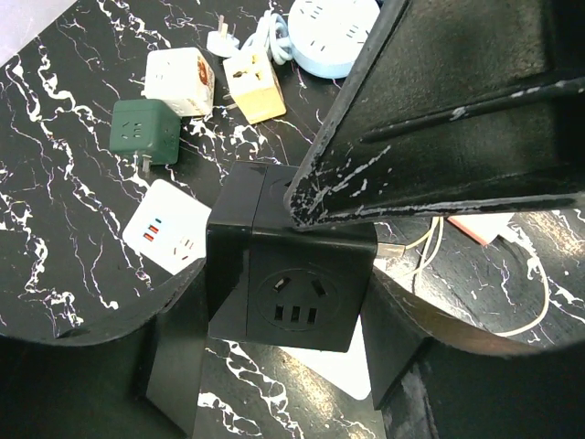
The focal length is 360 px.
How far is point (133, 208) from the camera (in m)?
0.42
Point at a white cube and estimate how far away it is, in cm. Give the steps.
Pixel: (179, 80)
Edges: (145, 82), (214, 82)
Size in pixels = 214 - 145 = 69 px
Real size ≈ 7.6 cm
Depth = focal length × real size / size in pixels = 360 × 7.6 / 69 = 39.7 cm
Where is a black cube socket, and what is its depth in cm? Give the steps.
Pixel: (287, 287)
Edges: (207, 247), (371, 266)
Size in pixels = √((371 - 207)² + (266 - 247)²) = 165 px
Real size ≈ 5.6 cm
Depth = focal length × real size / size in pixels = 360 × 5.6 / 165 = 12.2 cm
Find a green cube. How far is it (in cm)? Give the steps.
Pixel: (144, 125)
Edges: (143, 158), (148, 99)
Size in pixels = √((148 - 143)² + (158 - 99)²) = 59 px
Real size ≈ 6.2 cm
Depth = focal length × real size / size in pixels = 360 × 6.2 / 59 = 37.8 cm
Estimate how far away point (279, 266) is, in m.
0.12
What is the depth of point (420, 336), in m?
0.08
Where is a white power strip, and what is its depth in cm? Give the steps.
Pixel: (165, 230)
Edges: (152, 261), (191, 198)
Size in pixels = √((191 - 152)² + (261 - 198)²) = 74 px
Real size ≈ 7.8 cm
Depth = focal length × real size / size in pixels = 360 × 7.8 / 74 = 37.9 cm
